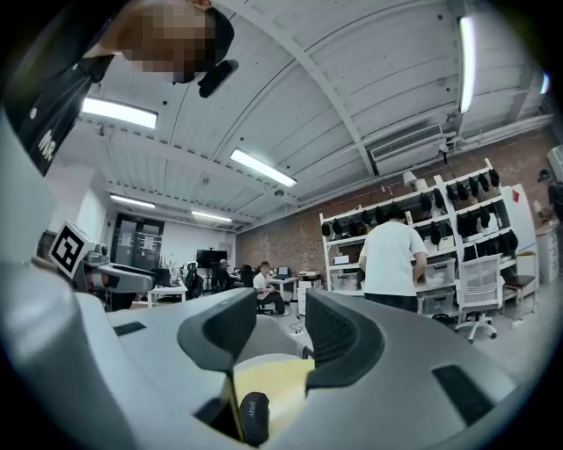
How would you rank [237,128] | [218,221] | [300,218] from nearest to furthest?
[237,128], [300,218], [218,221]

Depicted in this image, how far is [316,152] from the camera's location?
7.134 ft

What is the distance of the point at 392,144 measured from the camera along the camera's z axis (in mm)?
1567

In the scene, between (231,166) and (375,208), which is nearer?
(375,208)

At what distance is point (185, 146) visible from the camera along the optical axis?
1.759 meters

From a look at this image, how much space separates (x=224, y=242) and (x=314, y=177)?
4.590 metres

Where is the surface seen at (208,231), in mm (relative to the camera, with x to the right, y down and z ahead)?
(-3056, 331, 5239)

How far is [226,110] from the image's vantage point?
52.57 inches

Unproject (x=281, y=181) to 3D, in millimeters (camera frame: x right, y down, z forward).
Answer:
(34, -753, 2290)

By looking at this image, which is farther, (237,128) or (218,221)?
(218,221)

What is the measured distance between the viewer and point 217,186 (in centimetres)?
304.0

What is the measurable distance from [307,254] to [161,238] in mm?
5340

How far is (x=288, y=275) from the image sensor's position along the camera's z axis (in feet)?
11.254

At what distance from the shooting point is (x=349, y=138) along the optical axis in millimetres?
1829

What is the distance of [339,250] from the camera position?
2690 millimetres

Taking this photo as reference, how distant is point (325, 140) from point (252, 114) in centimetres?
121.1

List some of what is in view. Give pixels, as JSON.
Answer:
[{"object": "case", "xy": [254, 417]}]

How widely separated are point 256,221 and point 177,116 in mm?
4229
